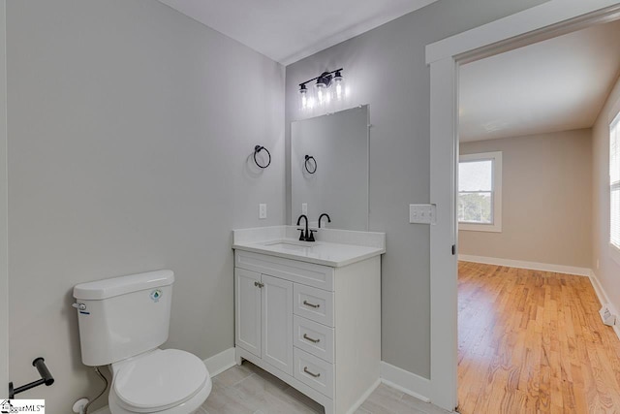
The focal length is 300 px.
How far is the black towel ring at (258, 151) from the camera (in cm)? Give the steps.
Opposite edges: (261, 145), (261, 168)
Physical span ~ 18.3 cm
Span in pixels = 168 - 145 = 23 px
Depth = focal length * physical span / span in pixels = 300 * 18.3 / 23 = 238.7 cm
